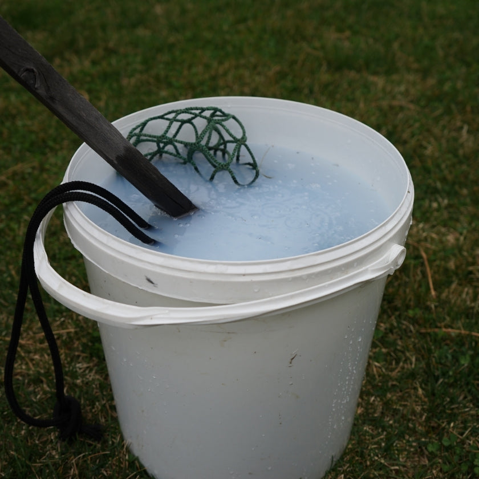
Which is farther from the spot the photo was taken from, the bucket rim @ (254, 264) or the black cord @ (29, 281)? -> It would be the black cord.
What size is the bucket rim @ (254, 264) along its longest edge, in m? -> It's 0.281 m long.
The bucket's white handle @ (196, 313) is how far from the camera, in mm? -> 677 mm from the camera.
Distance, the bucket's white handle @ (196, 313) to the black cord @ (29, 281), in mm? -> Around 194 mm, point to point.
